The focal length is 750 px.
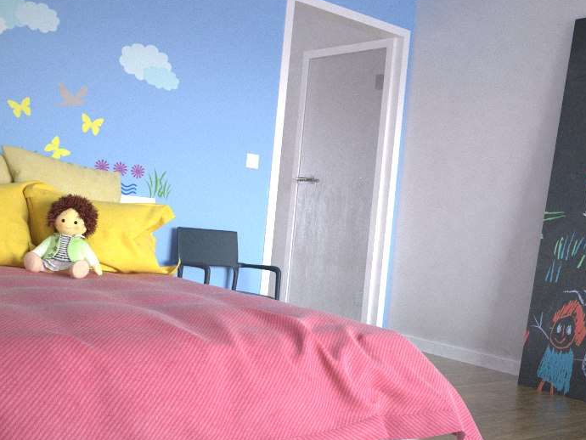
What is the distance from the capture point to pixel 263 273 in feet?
14.7

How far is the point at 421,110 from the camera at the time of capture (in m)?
5.02

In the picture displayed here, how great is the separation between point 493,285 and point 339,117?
1.78m

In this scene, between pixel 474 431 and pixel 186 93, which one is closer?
pixel 474 431

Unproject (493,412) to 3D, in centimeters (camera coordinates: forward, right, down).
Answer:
(323, 88, 85)

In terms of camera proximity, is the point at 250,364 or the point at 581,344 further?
the point at 581,344

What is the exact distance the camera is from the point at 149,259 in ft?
10.7

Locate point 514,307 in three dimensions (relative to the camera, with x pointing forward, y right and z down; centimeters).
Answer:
(429, 128, 51)

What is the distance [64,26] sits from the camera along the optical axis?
3740mm

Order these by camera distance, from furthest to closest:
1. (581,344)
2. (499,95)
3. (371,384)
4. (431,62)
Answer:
1. (431,62)
2. (499,95)
3. (581,344)
4. (371,384)

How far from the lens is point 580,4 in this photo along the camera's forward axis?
4.11m

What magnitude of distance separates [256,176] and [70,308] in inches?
99.7

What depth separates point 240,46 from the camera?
4333mm

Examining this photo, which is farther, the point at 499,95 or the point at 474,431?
the point at 499,95

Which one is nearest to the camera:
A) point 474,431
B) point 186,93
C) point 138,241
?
point 474,431

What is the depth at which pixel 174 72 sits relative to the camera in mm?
4097

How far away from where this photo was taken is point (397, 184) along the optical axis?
5125 mm

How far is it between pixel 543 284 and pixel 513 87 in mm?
1229

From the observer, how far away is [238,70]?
4.33 meters

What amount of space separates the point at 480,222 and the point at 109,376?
3.27m

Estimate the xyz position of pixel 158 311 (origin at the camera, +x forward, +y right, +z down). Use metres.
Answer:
(2.19, -0.39, 0.26)

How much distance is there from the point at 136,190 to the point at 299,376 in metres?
2.28

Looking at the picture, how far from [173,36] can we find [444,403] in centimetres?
269
